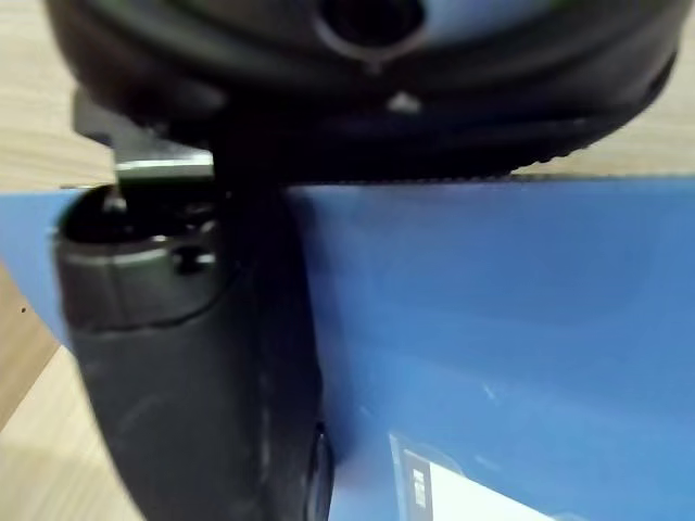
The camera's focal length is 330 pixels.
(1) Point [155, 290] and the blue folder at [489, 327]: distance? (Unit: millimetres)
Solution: ~55 mm.
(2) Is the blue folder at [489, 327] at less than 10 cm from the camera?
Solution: Yep.
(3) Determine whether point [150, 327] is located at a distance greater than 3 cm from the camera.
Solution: Yep.
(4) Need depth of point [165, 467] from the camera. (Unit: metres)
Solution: ~0.065 m.
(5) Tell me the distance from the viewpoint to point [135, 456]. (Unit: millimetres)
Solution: ~71 mm.
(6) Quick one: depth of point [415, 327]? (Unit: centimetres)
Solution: ~6.4 cm.
